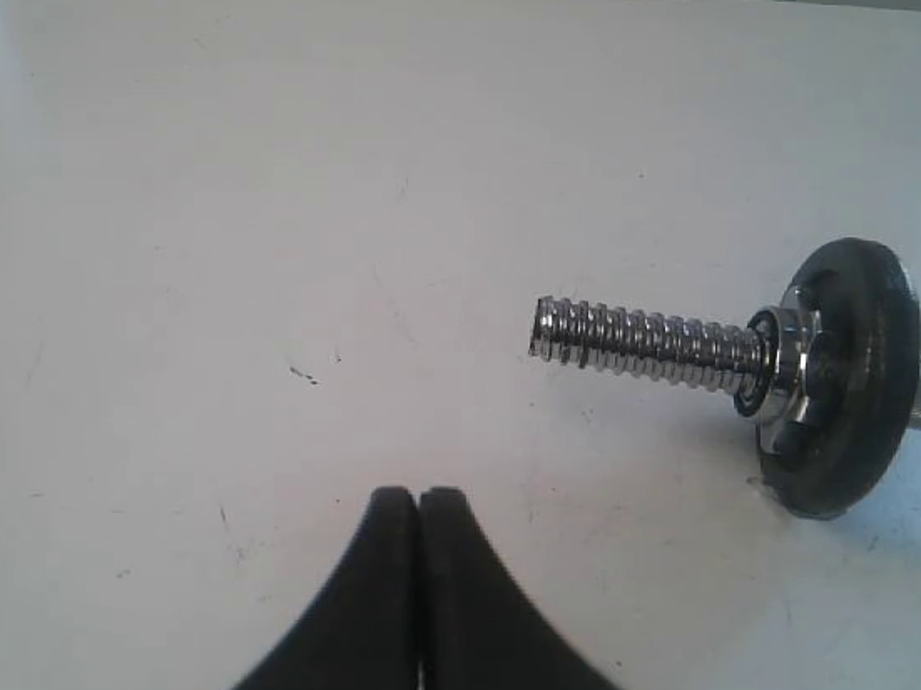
The Euclidean distance from the gripper fingertips to the shiny nut at (778, 376) is 160 millimetres.
From the fingertips, the distance to the dark disc at (851, 383) comes to 157 millimetres.
